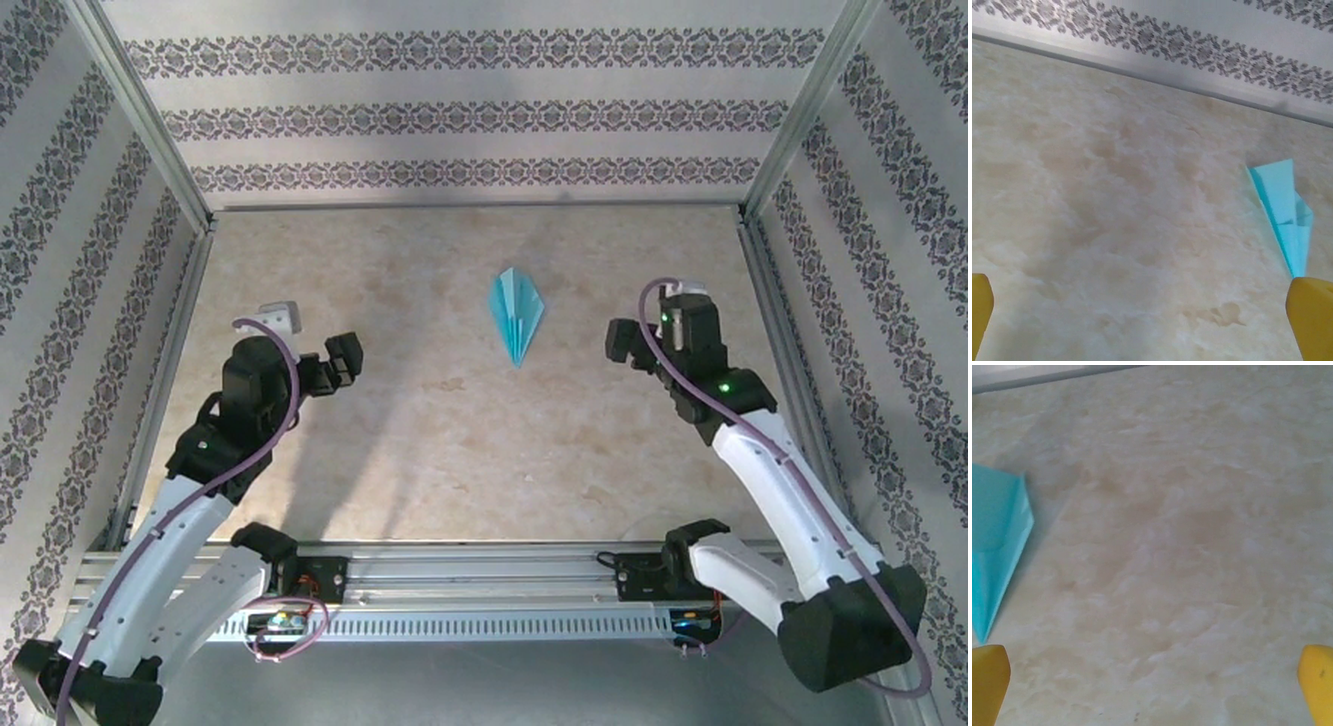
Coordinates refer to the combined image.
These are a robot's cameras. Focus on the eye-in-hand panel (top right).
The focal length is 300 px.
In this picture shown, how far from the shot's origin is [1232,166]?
513 mm

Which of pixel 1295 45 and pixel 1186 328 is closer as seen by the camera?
pixel 1186 328

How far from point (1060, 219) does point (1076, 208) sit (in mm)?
26

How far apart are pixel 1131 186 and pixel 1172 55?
30.3 centimetres

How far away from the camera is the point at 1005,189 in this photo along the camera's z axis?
35.4 centimetres

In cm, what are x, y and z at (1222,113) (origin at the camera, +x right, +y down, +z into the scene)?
(13.8, -13.5, 60.0)

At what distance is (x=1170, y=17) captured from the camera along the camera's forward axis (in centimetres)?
52.1

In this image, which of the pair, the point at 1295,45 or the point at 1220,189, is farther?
the point at 1295,45

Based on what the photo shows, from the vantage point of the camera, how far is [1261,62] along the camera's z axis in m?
0.602

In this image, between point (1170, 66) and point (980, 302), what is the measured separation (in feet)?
1.900

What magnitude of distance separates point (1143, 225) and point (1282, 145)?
36.8cm

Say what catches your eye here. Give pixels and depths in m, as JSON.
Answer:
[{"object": "paper plane", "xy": [1285, 203], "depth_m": 0.444}]

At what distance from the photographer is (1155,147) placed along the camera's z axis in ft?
1.576

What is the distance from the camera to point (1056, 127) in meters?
0.439

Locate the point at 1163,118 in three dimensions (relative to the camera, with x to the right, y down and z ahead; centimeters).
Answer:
(2.0, -11.1, 53.2)

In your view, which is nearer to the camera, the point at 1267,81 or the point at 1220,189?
the point at 1220,189

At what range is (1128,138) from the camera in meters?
0.473

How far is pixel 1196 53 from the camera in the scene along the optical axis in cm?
57.7
